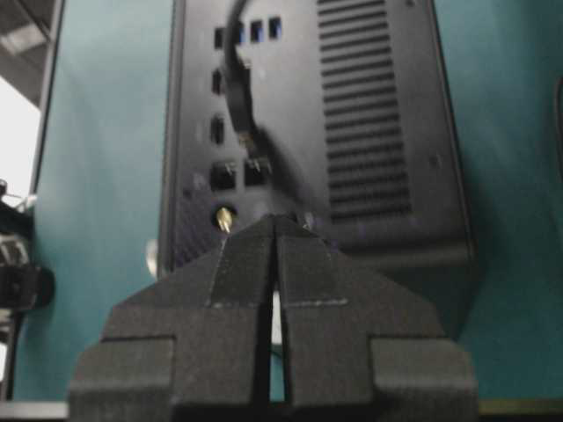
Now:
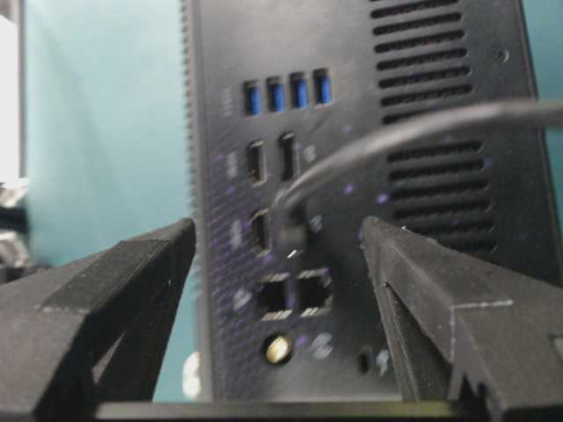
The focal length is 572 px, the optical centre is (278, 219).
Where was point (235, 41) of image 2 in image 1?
[213, 2]
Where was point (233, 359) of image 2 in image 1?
[186, 227]
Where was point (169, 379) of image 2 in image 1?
hidden
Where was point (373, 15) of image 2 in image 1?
out of view
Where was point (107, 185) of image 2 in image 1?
[108, 197]
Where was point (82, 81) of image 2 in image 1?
[98, 112]
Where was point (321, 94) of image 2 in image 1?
[275, 36]
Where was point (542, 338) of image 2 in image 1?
on the gripper
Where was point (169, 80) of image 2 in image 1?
hidden
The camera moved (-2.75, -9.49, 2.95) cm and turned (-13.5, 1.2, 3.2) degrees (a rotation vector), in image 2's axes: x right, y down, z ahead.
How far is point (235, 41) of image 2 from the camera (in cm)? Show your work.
Same point in image 1: (213, 2)
Lens distortion: small
Corrected for the turn = (213, 2) rotated by (13.5, -1.2, -3.2) degrees = (174, -167)
Parallax in y = -167 − 41 = -208 px
Pixels from centre = -167 − 219 = -386 px
Depth = (focal length × move down − pixels from centre × move ahead) ÷ parallax = (572 × (-9.49) − (-386) × 2.95) ÷ (-208) = (-5428.28 − (-1138.7)) ÷ (-208) = -4289.58 ÷ (-208) = 20.6 cm
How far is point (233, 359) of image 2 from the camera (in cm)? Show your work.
Same point in image 1: (186, 227)
Lens distortion: small
Corrected for the turn = (186, 227) rotated by (13.5, -1.2, -3.2) degrees = (168, 96)
Parallax in y = 96 − 359 = -263 px
Pixels from centre = 96 − 219 = -123 px
Depth = (focal length × move down − pixels from centre × move ahead) ÷ parallax = (572 × (-9.49) − (-123) × 2.95) ÷ (-263) = (-5428.28 − (-362.85)) ÷ (-263) = -5065.43 ÷ (-263) = 19.3 cm
